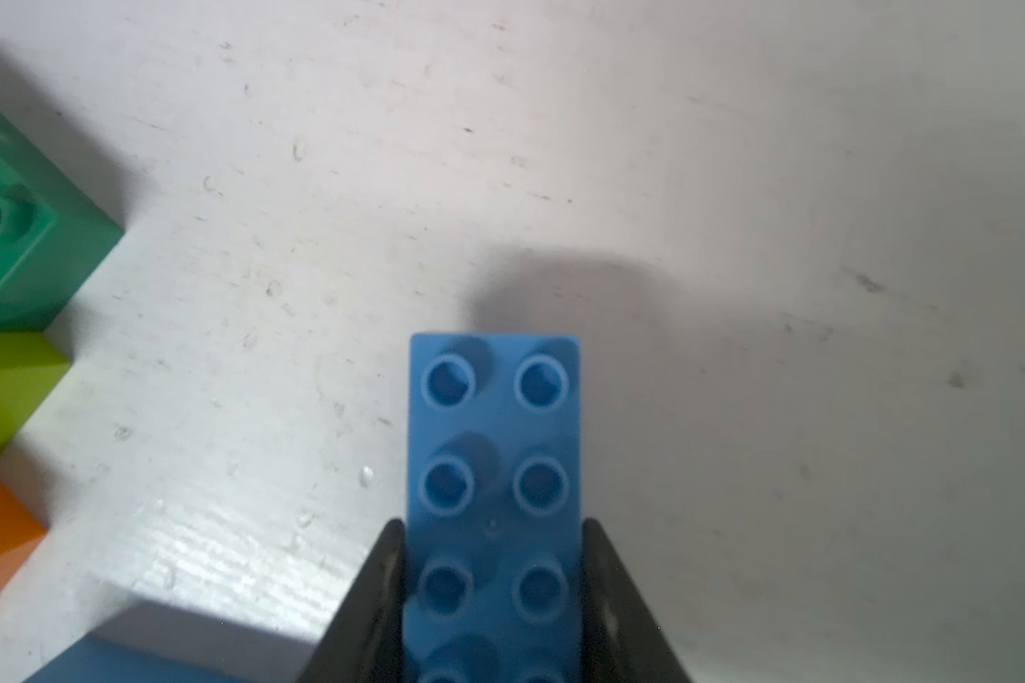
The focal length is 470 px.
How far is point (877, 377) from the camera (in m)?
0.12
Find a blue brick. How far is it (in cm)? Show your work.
Position in the image: (493, 395)
Endpoints: (407, 517), (580, 519)
Apparent size = sqrt((580 - 407)**2 + (519 - 517)**2) = 173 px
Actual size ~ 3.0 cm
Depth = focal length * actual size / apparent size = 470 * 3.0 / 173 = 8.2 cm
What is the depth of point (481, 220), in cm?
12.0
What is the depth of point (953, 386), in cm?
11.4
